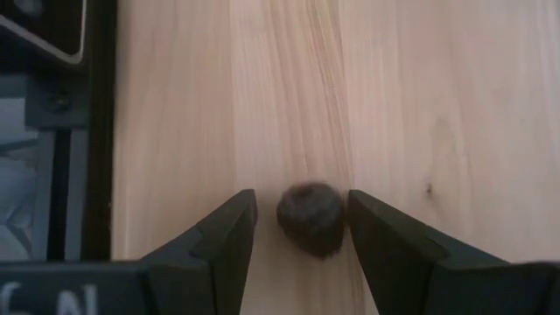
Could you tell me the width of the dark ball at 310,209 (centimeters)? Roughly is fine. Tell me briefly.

Maybe 2 cm.

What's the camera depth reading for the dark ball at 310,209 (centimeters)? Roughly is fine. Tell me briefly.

Roughly 10 cm from the viewpoint.

